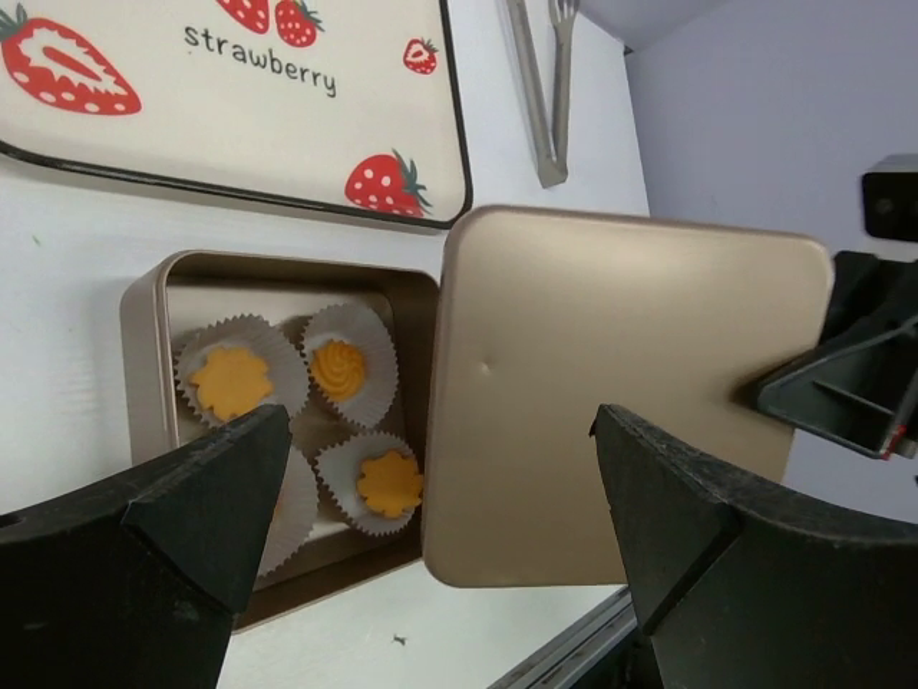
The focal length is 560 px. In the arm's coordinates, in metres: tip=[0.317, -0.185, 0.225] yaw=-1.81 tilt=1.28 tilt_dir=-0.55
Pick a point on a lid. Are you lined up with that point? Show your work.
Lid: at (575, 312)
Spot straight below the gripper: (165, 458)
Gap right in the image ~ 0.096 m
Gap up in the image ~ 0.056 m
Image right, in the arm's axes = (cos(yaw), sin(yaw)) = (cos(-1.81), sin(-1.81)) = (-0.237, -0.972)
Image up, in the arm's axes = (-sin(yaw), cos(yaw)) = (0.972, -0.237)
Move = gap right * image right + gap up * image up = 0.096 * (-0.237, -0.972) + 0.056 * (0.972, -0.237) = (0.032, -0.107) m
Target = tip + move = (0.317, -0.185) + (0.032, -0.107) = (0.349, -0.292) m
Length of the move = sqrt(0.032**2 + (-0.107)**2) = 0.112 m
Lined up (within 0.02 m)? 0.112 >= 0.02, so no
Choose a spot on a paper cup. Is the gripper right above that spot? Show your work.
Paper cup: at (352, 323)
Spot straight below the gripper: (165, 458)
Gap right in the image ~ 0.102 m
Gap up in the image ~ 0.094 m
Image right, in the arm's axes = (cos(yaw), sin(yaw)) = (cos(-1.81), sin(-1.81)) = (-0.237, -0.972)
Image up, in the arm's axes = (-sin(yaw), cos(yaw)) = (0.972, -0.237)
Move = gap right * image right + gap up * image up = 0.102 * (-0.237, -0.972) + 0.094 * (0.972, -0.237) = (0.067, -0.121) m
Target = tip + move = (0.317, -0.185) + (0.067, -0.121) = (0.384, -0.306) m
Length of the move = sqrt(0.067**2 + (-0.121)**2) = 0.138 m
Lined up (within 0.02 m)? 0.138 >= 0.02, so no
